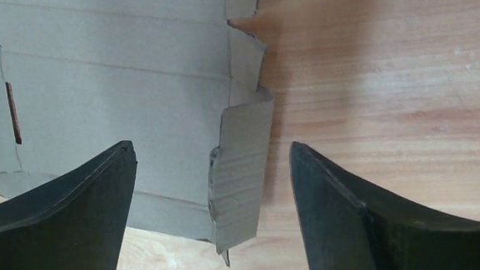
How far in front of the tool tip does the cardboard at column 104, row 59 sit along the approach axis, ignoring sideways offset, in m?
0.056 metres
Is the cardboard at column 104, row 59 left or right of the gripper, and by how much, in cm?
left by 5.2 centimetres
